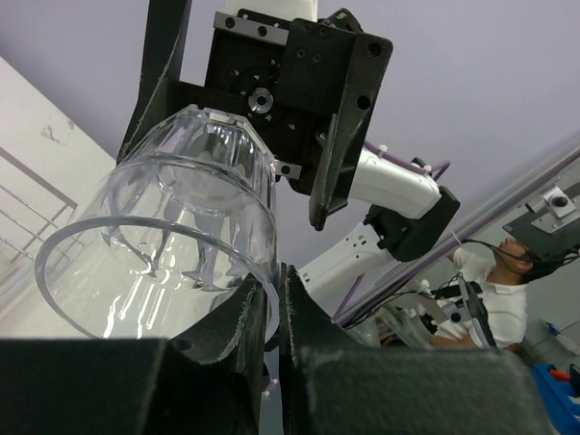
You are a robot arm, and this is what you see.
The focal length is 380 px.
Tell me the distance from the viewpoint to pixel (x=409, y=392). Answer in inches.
1.2
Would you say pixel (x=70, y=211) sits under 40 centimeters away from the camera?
Nope
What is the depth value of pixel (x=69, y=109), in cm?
81.2
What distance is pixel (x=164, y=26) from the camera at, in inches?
8.1
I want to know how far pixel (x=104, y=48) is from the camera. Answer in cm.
76.8
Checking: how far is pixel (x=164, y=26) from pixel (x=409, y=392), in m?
0.226
